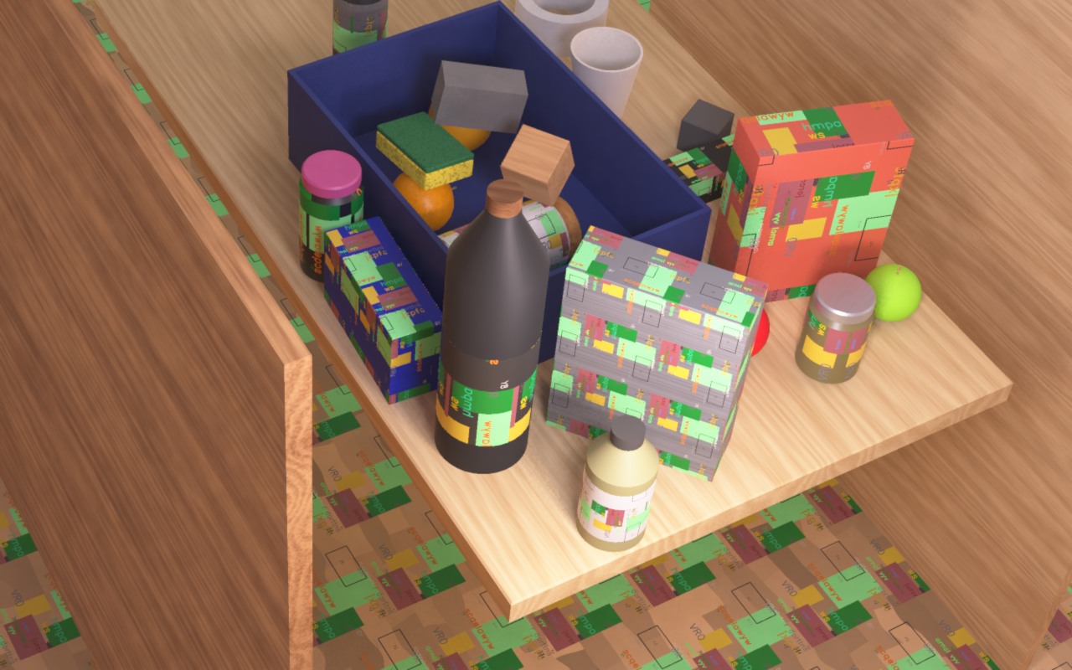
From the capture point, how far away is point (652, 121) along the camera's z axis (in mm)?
2090

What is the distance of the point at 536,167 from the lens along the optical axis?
5.991 ft

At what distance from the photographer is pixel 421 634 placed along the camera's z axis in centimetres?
243.4

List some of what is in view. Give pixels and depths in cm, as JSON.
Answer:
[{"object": "cup", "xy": [607, 64], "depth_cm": 209.0}, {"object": "jar", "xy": [836, 328], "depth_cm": 177.4}]

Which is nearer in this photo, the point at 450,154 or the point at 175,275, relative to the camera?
the point at 175,275

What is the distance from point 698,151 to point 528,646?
2.513 feet

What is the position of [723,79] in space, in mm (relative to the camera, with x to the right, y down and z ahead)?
(260, -354, 2590)

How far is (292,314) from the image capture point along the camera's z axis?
9.220 feet

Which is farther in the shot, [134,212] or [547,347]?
[547,347]

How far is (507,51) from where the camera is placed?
2036mm

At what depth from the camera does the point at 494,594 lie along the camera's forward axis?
1.650m

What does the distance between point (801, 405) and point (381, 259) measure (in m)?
0.431

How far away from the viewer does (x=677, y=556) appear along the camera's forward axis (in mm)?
2558

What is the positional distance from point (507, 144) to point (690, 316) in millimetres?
504

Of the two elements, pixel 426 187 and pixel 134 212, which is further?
pixel 426 187

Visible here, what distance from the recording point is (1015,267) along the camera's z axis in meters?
2.178

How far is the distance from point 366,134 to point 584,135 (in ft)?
0.803

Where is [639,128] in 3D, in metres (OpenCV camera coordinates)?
(0.115, -0.230, 2.080)
